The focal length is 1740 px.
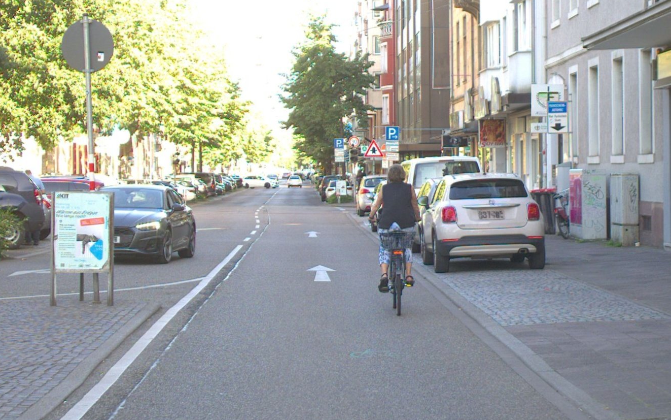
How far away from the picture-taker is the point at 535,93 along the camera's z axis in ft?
157

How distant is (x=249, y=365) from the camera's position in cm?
1433

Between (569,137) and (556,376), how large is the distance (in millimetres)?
32124

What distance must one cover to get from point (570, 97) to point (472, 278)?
54.2 ft

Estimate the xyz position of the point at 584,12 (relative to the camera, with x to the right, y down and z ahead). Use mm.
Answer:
(6061, -4753, 42123)

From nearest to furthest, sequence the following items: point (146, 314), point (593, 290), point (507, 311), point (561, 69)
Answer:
point (146, 314) < point (507, 311) < point (593, 290) < point (561, 69)

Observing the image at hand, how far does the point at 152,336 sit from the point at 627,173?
847 inches

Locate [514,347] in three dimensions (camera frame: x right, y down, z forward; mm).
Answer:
(1696, 1287, 16441)

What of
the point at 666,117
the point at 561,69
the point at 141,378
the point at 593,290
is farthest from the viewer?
the point at 561,69

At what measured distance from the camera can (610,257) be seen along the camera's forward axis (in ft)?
99.4

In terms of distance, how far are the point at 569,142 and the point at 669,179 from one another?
13698 mm

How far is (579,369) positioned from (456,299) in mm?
8470

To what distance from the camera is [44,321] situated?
1754 cm

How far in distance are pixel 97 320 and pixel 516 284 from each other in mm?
8538

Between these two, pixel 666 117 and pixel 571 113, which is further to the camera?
pixel 571 113

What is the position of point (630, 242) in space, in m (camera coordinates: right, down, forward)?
(5.83, 0.64, 34.18)

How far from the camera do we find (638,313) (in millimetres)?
19197

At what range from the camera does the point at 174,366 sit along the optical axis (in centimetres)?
1427

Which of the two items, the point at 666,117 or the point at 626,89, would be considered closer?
the point at 666,117

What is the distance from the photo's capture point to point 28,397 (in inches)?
481

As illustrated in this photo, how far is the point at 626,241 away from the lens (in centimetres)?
3446

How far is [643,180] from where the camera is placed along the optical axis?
3335cm

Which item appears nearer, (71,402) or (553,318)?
(71,402)
